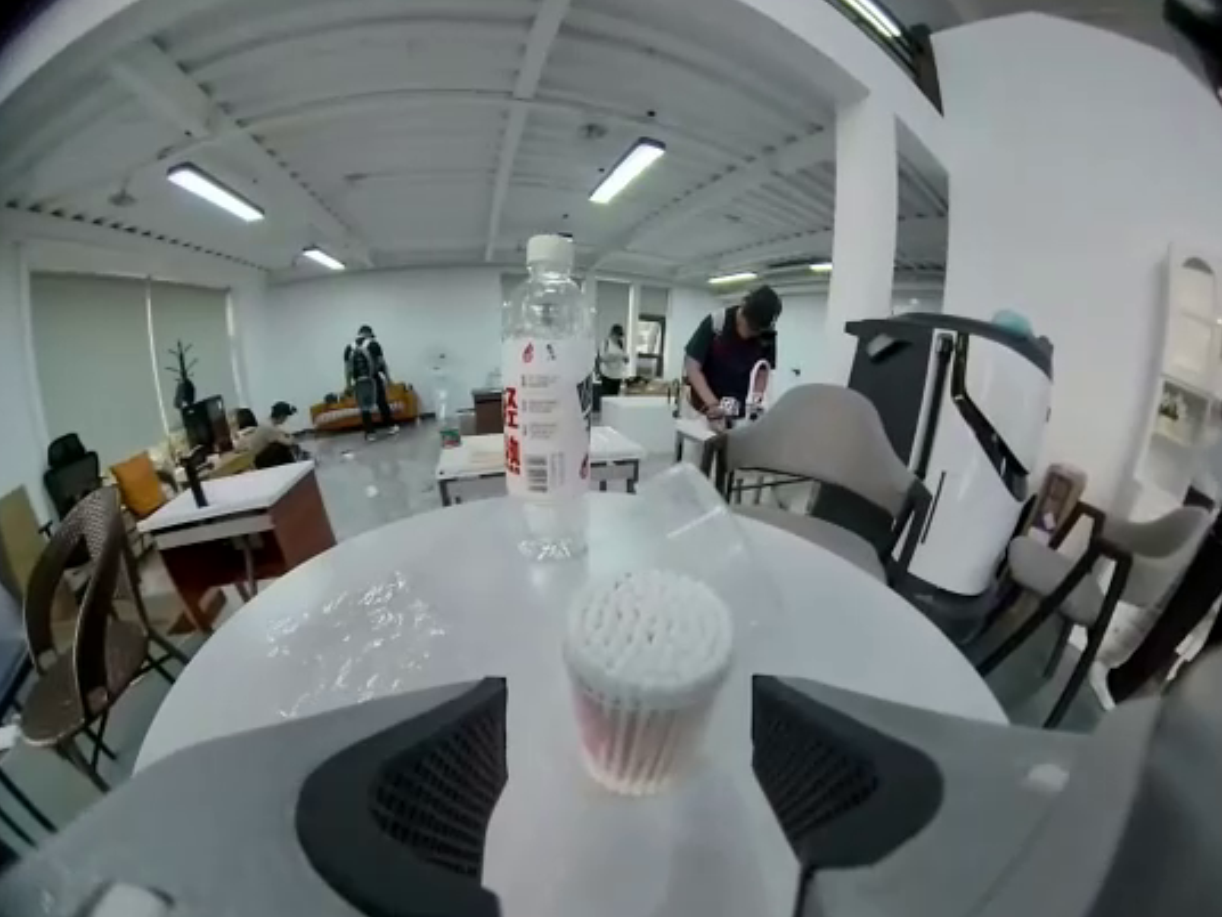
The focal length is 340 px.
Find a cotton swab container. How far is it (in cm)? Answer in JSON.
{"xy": [637, 690], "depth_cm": 8.0}
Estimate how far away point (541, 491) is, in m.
0.228
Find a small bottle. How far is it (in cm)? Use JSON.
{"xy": [546, 318], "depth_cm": 19.1}
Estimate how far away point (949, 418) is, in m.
0.819
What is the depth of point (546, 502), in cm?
23.2
